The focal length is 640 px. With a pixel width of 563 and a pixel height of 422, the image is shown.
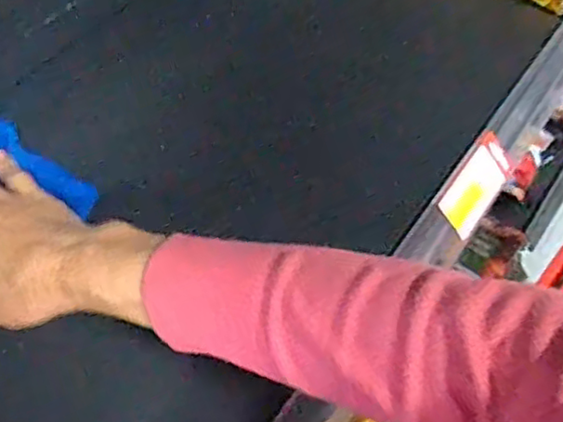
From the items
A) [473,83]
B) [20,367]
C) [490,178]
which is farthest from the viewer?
[473,83]

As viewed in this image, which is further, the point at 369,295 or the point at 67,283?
the point at 67,283

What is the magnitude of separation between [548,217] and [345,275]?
65.3cm

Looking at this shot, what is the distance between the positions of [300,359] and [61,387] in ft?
0.65

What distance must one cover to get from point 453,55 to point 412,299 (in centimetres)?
44.8

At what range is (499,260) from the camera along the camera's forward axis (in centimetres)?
77.8

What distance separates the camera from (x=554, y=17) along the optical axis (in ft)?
1.97

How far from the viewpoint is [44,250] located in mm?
354

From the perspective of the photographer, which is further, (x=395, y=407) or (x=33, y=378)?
(x=33, y=378)

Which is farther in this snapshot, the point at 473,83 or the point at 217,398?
the point at 473,83

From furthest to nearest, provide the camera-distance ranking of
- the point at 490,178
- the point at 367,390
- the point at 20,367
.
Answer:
the point at 490,178 → the point at 20,367 → the point at 367,390

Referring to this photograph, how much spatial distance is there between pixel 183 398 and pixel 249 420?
0.04 meters

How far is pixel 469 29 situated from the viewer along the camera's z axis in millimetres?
650

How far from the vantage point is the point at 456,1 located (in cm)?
64.3

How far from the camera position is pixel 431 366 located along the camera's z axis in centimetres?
28.4

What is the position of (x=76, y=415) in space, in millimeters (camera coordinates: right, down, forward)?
(-137, 136, 423)

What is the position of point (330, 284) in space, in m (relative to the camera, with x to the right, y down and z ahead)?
(0.023, 0.035, 0.312)

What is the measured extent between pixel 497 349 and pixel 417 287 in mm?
41

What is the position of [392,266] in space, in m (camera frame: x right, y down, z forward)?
(0.053, 0.026, 0.317)

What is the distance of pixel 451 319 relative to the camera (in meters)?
0.28

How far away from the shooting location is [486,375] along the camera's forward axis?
0.895ft

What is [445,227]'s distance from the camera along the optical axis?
0.49m

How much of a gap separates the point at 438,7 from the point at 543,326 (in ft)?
1.53
